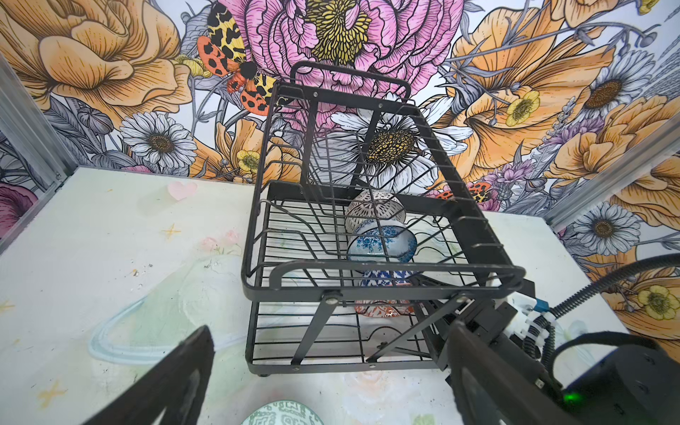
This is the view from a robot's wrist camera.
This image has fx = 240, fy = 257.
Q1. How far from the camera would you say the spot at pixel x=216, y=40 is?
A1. approx. 13.7 inches

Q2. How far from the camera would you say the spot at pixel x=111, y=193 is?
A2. approx. 17.2 inches

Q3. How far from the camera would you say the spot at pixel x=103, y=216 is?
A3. approx. 16.1 inches

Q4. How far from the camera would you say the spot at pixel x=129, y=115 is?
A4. approx. 16.6 inches

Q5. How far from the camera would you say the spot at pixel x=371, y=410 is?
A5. approx. 12.5 inches

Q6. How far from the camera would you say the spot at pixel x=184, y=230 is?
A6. approx. 16.6 inches

